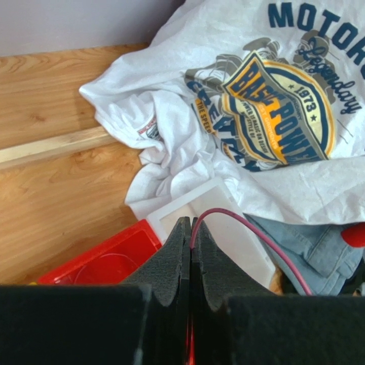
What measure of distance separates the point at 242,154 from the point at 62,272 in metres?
0.257

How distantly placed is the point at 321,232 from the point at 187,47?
13.69 inches

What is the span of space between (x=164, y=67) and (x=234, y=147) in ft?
0.441

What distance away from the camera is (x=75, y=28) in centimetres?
42.6

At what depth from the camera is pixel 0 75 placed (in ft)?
1.328

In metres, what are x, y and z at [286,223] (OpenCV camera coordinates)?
(0.157, 0.062, 0.493)

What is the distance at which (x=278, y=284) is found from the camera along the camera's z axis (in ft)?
1.686

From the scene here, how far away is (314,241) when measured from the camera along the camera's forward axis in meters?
0.514

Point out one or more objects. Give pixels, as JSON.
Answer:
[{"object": "thin red cable", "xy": [272, 244]}]

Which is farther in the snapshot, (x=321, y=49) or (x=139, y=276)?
(x=321, y=49)

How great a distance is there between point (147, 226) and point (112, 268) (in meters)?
0.084

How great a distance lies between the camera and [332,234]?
20.48 inches

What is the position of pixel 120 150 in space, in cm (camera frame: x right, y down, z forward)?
(-8.4, -4.4, 45.2)

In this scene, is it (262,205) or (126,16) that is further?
(262,205)

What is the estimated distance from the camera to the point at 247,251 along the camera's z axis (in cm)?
42.8

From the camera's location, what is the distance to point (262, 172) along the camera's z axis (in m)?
0.442

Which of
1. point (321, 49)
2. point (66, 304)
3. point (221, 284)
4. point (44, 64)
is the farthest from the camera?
point (44, 64)

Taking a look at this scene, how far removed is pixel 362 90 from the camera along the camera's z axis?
0.355m
